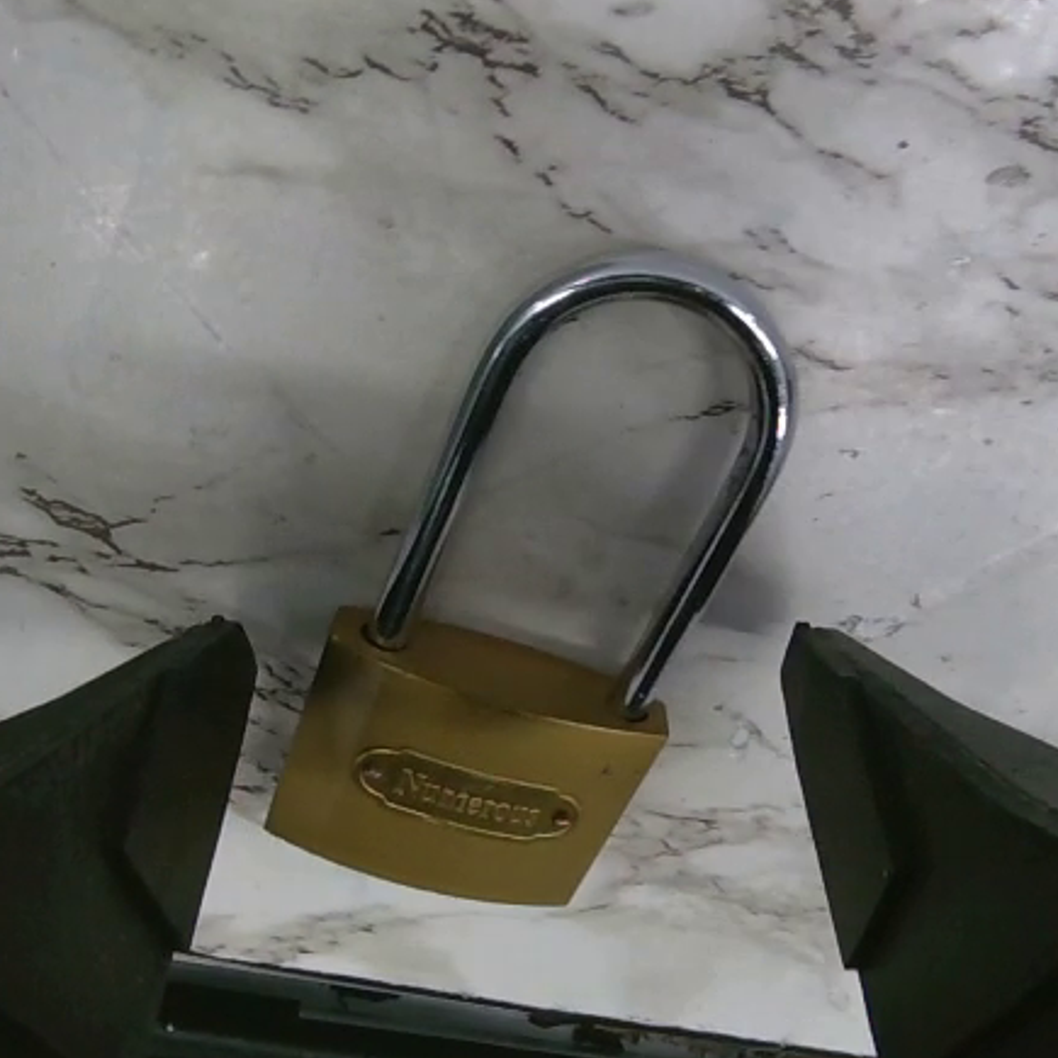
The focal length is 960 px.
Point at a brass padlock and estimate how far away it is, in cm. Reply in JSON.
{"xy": [463, 764], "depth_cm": 15.2}
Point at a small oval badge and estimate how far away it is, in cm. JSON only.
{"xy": [409, 781], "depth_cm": 15.3}
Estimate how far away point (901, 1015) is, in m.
0.10
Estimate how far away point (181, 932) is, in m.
0.12
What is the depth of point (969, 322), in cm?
13.4
